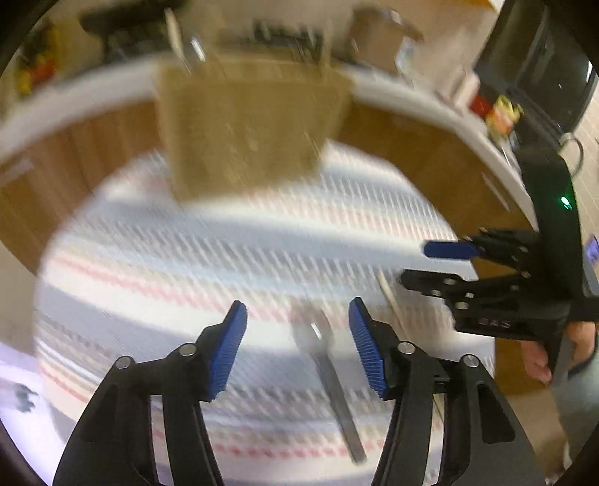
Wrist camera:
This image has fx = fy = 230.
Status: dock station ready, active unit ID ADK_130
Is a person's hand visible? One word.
Yes
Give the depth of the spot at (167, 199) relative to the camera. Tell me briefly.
The estimated depth of the spot at (167, 199) from the camera is 23.5 cm.
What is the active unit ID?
The active unit ID is ADK_130.
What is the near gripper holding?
The near gripper is open and isn't holding anything.
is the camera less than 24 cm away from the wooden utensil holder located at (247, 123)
yes
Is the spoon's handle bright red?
No, it's dark grey.
